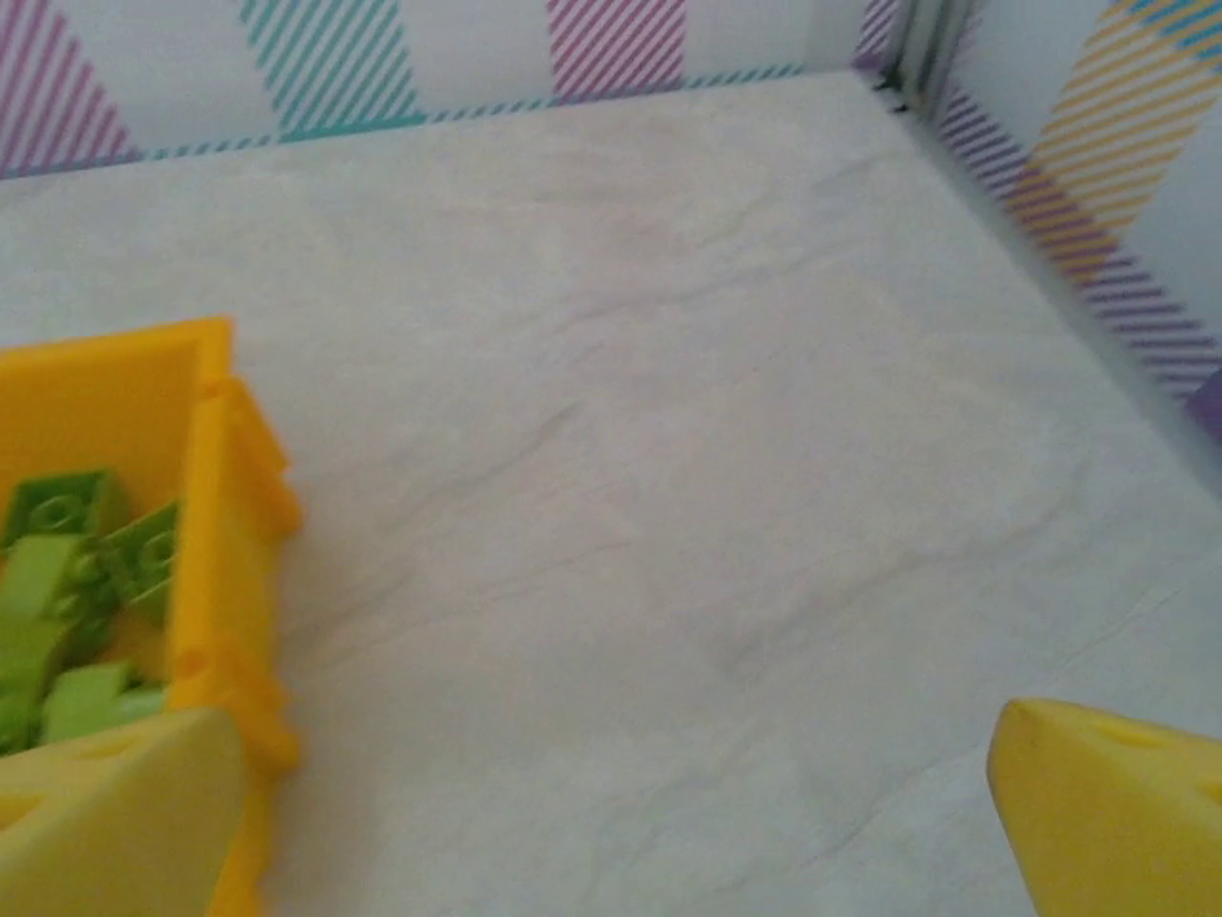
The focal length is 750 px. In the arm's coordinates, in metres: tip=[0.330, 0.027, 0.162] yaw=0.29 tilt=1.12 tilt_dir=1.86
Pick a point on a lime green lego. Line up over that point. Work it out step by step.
Lime green lego: at (62, 505)
Spot straight below the gripper: (615, 912)
Error right in the picture ≈ -0.196 m
Error up in the picture ≈ 0.121 m
Picture right, in the arm's axes = (cos(yaw), sin(yaw)) = (cos(0.29), sin(0.29)) = (0.958, 0.286)
Picture up, in the arm's axes = (-sin(yaw), cos(yaw)) = (-0.286, 0.958)
Move = error right * picture right + error up * picture up = -0.196 * (0.958, 0.286) + 0.121 * (-0.286, 0.958) = (-0.222, 0.060) m
Target = tip + move = (0.330, 0.027) + (-0.222, 0.060) = (0.108, 0.087) m
Length of the move = sqrt((-0.222)^2 + 0.060^2) = 0.230 m
Lined up to begin with (within 0.02 m)? 0.230 >= 0.02, so no
